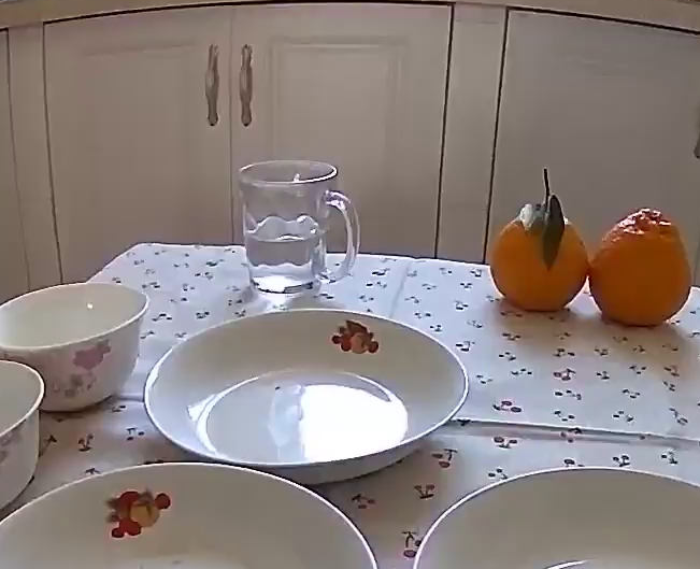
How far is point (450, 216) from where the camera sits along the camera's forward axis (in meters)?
1.400

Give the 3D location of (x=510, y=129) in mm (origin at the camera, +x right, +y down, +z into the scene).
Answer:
(259, -268, 1327)

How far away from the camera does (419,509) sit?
1.262 feet

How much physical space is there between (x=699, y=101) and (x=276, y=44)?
713mm

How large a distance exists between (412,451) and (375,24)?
3.445 ft

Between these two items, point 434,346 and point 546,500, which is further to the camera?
point 434,346

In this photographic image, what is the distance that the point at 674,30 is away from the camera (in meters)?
1.212

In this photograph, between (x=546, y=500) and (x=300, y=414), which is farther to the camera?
(x=300, y=414)

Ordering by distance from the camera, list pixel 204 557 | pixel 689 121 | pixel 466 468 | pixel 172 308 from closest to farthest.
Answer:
pixel 204 557
pixel 466 468
pixel 172 308
pixel 689 121

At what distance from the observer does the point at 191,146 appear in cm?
143.1

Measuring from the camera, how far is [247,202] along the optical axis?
636 millimetres

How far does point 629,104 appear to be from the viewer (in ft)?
4.176

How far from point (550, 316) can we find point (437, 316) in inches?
3.61

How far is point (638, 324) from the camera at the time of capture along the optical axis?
0.608 metres

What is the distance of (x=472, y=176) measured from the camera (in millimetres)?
1366

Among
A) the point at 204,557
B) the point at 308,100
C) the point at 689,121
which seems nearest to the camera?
the point at 204,557

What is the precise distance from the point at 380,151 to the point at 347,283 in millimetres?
740

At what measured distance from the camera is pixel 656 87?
1253 mm

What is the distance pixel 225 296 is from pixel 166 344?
0.312ft

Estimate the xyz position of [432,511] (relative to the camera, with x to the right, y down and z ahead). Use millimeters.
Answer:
(40, 112, 384)

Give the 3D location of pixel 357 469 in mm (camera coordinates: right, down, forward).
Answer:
(3, 90, 385)

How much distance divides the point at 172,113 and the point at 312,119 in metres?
0.257

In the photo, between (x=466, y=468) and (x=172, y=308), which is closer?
(x=466, y=468)
